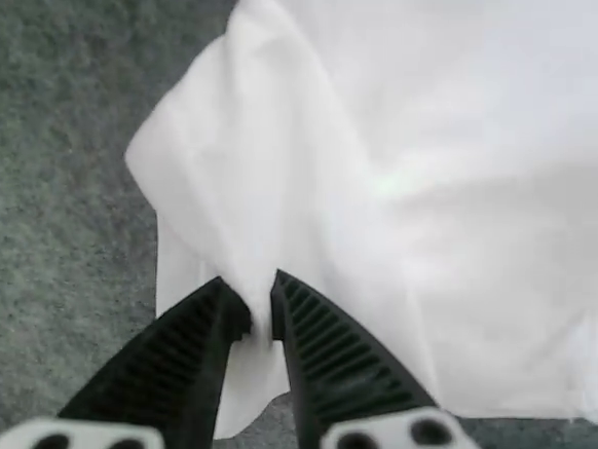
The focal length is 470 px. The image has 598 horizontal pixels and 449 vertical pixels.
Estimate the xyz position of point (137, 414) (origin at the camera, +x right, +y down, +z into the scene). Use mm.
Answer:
(-28, 33, 81)

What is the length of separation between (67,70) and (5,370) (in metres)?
0.13

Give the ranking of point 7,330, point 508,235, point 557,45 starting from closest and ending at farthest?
1. point 557,45
2. point 508,235
3. point 7,330

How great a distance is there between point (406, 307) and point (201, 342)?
72 millimetres

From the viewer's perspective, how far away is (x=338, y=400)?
0.288 ft

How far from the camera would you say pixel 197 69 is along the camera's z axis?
121 millimetres

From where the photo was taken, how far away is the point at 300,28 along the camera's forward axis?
0.12m

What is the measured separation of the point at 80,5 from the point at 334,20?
64 mm

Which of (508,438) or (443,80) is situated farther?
(508,438)

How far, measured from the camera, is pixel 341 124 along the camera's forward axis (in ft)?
0.41

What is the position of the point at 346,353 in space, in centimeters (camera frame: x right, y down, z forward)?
(1.0, 2.7, 9.9)

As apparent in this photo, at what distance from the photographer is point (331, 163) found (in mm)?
130

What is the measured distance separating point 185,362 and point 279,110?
68 mm

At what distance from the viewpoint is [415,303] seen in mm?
148

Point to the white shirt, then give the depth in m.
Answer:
(369, 164), 0.130 m

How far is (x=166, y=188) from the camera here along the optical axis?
131 millimetres

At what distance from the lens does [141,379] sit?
3.52 inches
